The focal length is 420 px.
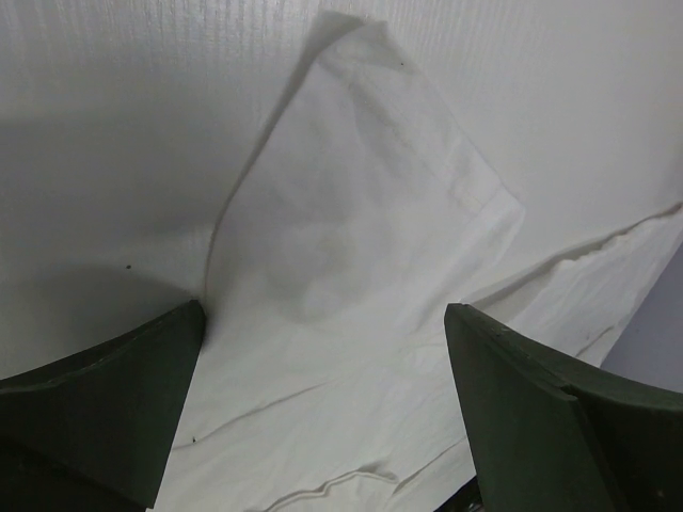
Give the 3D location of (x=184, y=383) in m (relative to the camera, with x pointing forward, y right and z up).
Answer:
(0.133, -0.051, -0.039)

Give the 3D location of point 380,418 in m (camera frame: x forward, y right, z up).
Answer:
(0.281, 0.024, -0.106)

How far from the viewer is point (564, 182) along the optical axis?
25.9 cm

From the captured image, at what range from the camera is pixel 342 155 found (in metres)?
0.148

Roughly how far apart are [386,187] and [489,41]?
0.224ft

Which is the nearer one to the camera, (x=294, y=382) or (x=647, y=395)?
(x=647, y=395)

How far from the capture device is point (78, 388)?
81 millimetres

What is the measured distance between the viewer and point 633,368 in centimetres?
69.2

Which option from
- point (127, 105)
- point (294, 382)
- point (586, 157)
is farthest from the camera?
point (586, 157)

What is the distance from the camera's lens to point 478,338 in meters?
0.123

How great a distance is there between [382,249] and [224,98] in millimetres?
97

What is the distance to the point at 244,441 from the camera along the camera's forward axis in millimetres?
203

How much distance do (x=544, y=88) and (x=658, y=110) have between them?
154 millimetres

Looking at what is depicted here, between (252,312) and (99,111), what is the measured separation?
87 millimetres

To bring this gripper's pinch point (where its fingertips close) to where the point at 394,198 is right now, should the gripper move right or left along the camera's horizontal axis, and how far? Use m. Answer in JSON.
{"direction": "right", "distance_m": 0.027}

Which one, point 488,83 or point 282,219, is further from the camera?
point 488,83

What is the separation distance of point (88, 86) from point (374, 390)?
0.701 feet

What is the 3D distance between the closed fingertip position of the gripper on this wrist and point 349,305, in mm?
47

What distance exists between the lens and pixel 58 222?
0.106 m

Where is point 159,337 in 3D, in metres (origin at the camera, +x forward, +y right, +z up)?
(0.115, -0.051, -0.021)

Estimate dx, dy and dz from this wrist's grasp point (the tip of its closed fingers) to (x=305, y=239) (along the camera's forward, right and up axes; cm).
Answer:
(0.9, -0.8, 2.7)

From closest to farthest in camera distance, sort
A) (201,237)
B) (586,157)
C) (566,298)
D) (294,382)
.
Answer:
(201,237) < (294,382) < (586,157) < (566,298)

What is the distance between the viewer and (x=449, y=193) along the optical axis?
0.643 ft

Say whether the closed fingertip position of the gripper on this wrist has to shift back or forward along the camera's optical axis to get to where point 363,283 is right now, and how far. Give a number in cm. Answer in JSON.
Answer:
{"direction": "forward", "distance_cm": 4.4}

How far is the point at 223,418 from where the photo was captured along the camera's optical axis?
7.30 inches

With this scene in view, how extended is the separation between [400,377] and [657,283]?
578 millimetres
